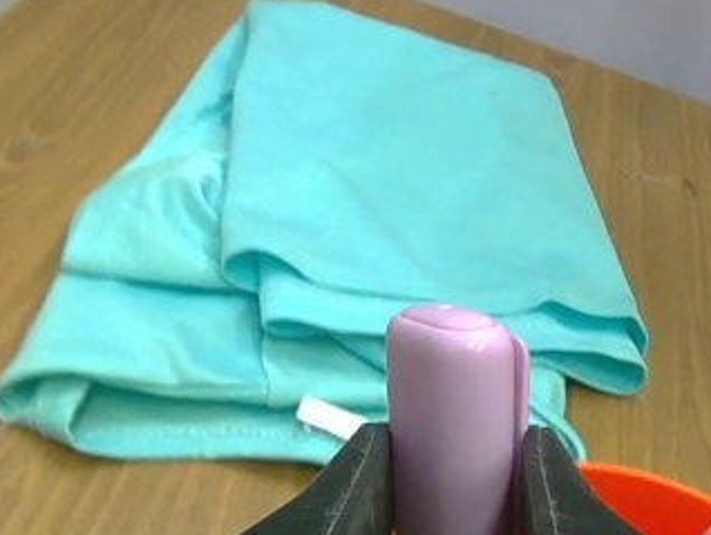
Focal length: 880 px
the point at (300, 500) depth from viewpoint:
4.2 inches
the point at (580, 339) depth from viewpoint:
14.1 inches
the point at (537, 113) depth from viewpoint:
19.6 inches
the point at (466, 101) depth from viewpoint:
19.1 inches
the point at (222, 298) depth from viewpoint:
13.7 inches
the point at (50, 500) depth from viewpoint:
11.5 inches
